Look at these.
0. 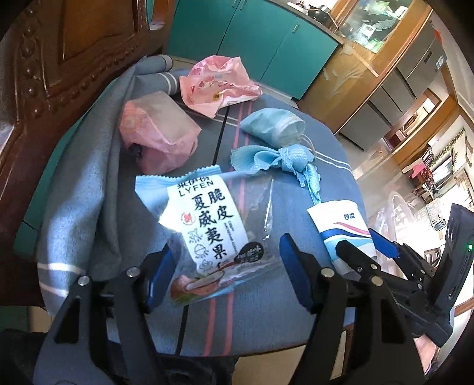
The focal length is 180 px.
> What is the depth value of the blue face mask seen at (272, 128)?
21.4 cm
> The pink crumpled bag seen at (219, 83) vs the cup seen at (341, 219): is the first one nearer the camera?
nope
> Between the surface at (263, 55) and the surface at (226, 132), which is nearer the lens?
the surface at (226, 132)
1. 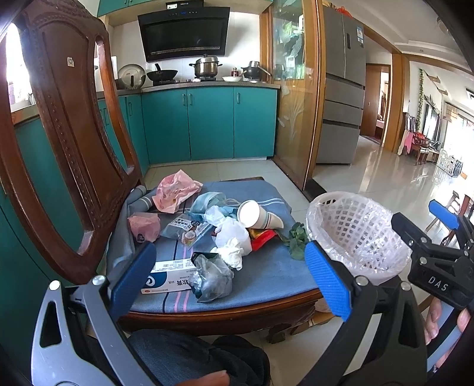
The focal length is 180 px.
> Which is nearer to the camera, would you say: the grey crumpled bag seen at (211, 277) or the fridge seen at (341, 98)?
the grey crumpled bag
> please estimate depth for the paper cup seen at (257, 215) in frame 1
32.5 cm
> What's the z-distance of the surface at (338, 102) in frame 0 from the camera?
100.4 cm
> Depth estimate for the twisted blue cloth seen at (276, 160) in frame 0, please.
20.1 cm
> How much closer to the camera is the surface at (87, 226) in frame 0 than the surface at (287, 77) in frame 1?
127.1 cm
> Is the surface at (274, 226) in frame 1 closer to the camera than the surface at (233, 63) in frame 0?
nope
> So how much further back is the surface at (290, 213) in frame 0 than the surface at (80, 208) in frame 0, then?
11.0 cm
